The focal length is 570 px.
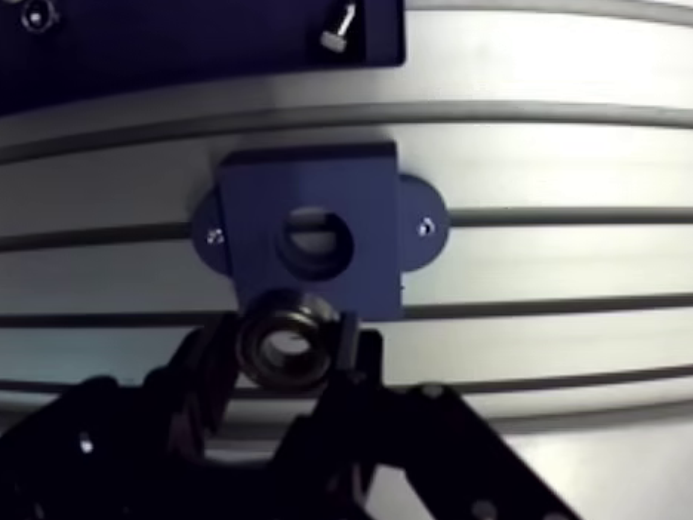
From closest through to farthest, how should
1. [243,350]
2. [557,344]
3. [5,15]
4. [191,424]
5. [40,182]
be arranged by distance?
1. [191,424]
2. [243,350]
3. [5,15]
4. [40,182]
5. [557,344]

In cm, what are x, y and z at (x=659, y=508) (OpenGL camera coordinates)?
(22.0, -17.7, -33.0)

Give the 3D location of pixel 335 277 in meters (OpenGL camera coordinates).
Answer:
(-0.005, -0.008, -0.247)

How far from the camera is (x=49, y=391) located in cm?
32.6

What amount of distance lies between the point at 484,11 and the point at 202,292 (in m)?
0.190

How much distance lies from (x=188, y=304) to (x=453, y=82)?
0.170 meters

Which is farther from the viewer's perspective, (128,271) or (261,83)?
(128,271)

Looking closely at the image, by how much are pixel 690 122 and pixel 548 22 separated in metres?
0.089

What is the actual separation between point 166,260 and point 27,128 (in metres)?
0.102

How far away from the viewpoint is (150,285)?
0.933ft

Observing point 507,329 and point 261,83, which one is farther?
point 507,329

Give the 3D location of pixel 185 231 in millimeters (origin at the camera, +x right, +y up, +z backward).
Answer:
(-80, 14, -275)

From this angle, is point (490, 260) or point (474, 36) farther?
point (490, 260)

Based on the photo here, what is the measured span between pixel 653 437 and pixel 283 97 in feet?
0.944

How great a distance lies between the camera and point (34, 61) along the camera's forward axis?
229mm

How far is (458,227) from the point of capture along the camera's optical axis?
26.2 centimetres

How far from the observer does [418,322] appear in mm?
284

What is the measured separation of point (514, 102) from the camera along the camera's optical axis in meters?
0.238

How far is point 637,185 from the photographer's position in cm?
24.5

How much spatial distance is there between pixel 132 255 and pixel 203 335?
0.460 ft

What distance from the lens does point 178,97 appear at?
24.1 centimetres

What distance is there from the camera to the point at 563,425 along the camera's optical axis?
304 millimetres

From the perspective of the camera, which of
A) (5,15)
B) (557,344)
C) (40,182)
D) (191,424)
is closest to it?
(191,424)
